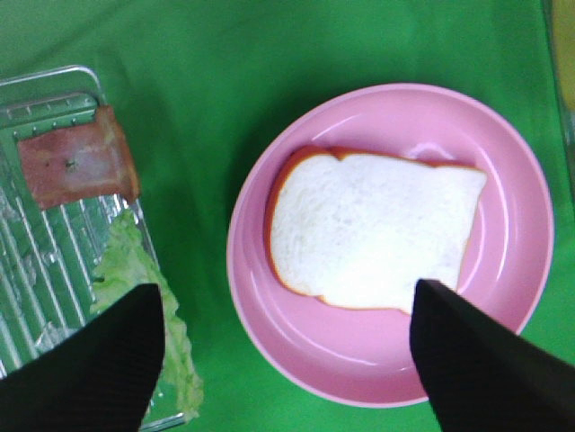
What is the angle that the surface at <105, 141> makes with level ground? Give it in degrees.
20°.
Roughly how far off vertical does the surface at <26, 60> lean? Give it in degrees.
90°.
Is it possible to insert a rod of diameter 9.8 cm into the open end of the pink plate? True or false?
True.
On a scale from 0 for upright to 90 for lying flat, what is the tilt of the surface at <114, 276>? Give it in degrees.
66°.
